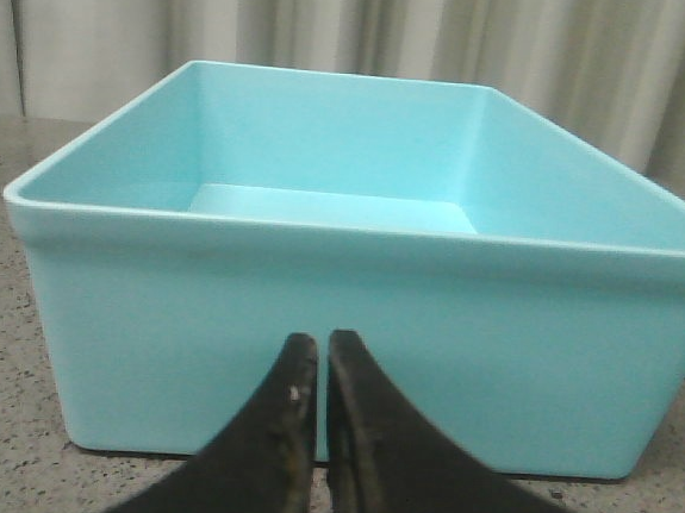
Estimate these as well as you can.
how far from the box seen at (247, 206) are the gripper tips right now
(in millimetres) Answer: 342 millimetres.
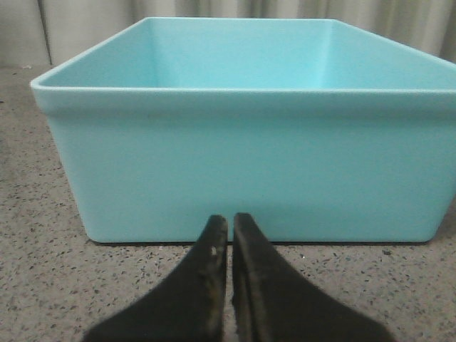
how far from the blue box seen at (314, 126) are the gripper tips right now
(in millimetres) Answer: 90 millimetres.
